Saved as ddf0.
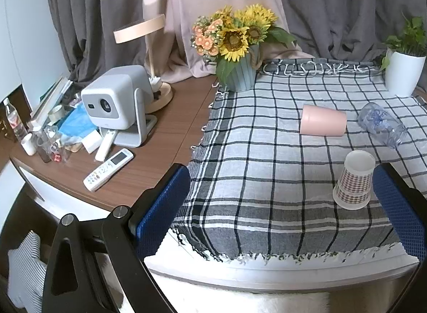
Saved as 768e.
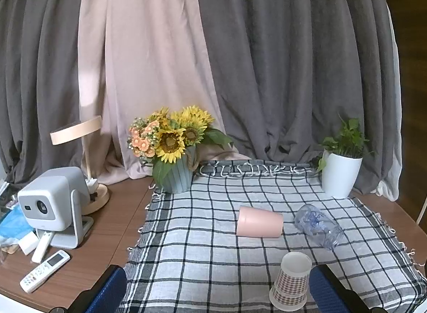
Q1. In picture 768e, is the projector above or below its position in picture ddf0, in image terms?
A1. below

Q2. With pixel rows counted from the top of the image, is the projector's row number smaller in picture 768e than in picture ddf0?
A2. no

